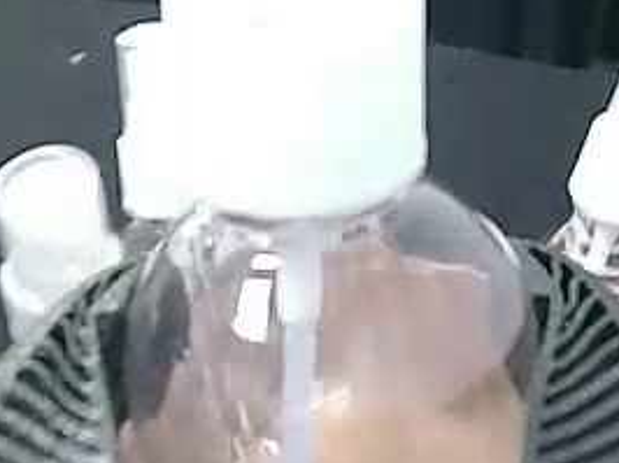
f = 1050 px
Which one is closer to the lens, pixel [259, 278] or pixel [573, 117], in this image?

That's pixel [259, 278].

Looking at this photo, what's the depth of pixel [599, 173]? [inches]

Maybe 7.6 in.

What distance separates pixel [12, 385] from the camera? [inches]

The camera is 4.1 in from pixel [12, 385].

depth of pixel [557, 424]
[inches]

3.8 in or so.

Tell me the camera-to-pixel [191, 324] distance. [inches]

Close to 4.3 in.

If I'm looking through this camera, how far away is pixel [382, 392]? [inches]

4.2 in, roughly.

